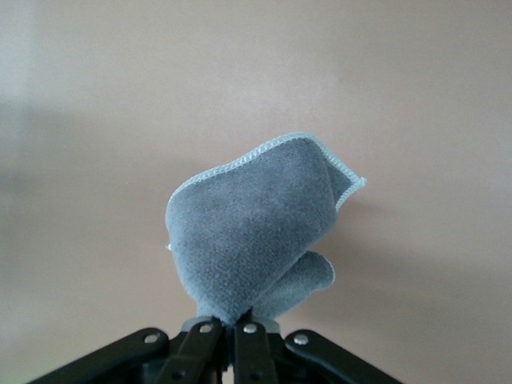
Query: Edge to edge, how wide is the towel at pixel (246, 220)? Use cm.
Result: I'd put it at 9.2 centimeters.
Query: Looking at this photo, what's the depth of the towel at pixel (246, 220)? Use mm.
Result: It's roughly 143 millimeters from the lens.
